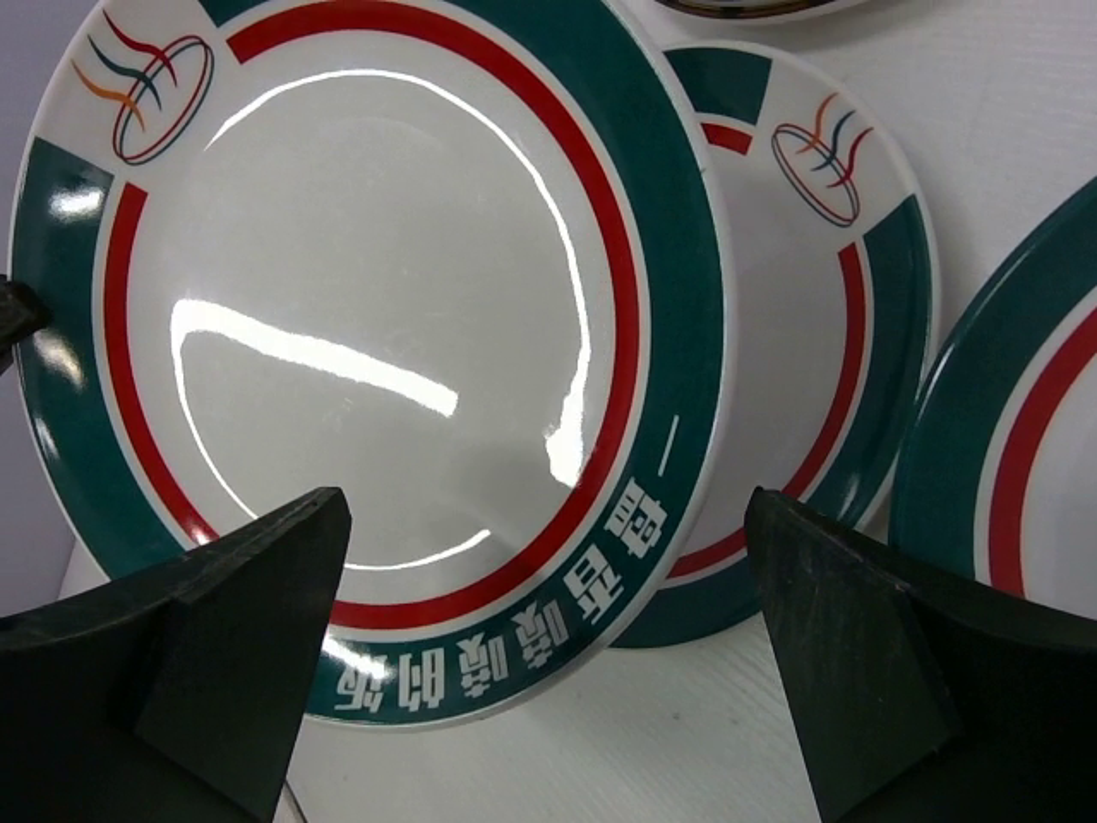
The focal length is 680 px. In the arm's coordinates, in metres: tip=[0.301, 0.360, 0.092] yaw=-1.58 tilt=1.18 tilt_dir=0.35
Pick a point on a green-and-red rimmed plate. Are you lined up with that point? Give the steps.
Green-and-red rimmed plate: at (364, 247)
Spot straight below the gripper: (564, 504)
Gap right in the image ~ -0.041 m
Gap up in the image ~ 0.066 m
Image right, in the arm's axes = (cos(yaw), sin(yaw)) = (cos(-1.58), sin(-1.58)) = (-0.009, -1.000)
Image up, in the arm's axes = (-sin(yaw), cos(yaw)) = (1.000, -0.009)
Move = gap right * image right + gap up * image up = -0.041 * (-0.009, -1.000) + 0.066 * (1.000, -0.009) = (0.066, 0.040) m
Target = tip + move = (0.301, 0.360) + (0.066, 0.040) = (0.367, 0.400) m
Length of the move = sqrt(0.066**2 + 0.040**2) = 0.077 m
Lined up (within 0.02 m)? 0.077 >= 0.02, so no
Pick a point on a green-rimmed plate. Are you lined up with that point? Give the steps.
Green-rimmed plate: at (996, 480)
Spot straight below the gripper: (564, 504)
Gap right in the image ~ 0.077 m
Gap up in the image ~ 0.005 m
Image right, in the arm's axes = (cos(yaw), sin(yaw)) = (cos(-1.58), sin(-1.58)) = (-0.009, -1.000)
Image up, in the arm's axes = (-sin(yaw), cos(yaw)) = (1.000, -0.009)
Move = gap right * image right + gap up * image up = 0.077 * (-0.009, -1.000) + 0.005 * (1.000, -0.009) = (0.004, -0.077) m
Target = tip + move = (0.301, 0.360) + (0.004, -0.077) = (0.305, 0.283) m
Length of the move = sqrt(0.004**2 + (-0.077)**2) = 0.077 m
Lined up (within 0.02 m)? 0.077 >= 0.02, so no
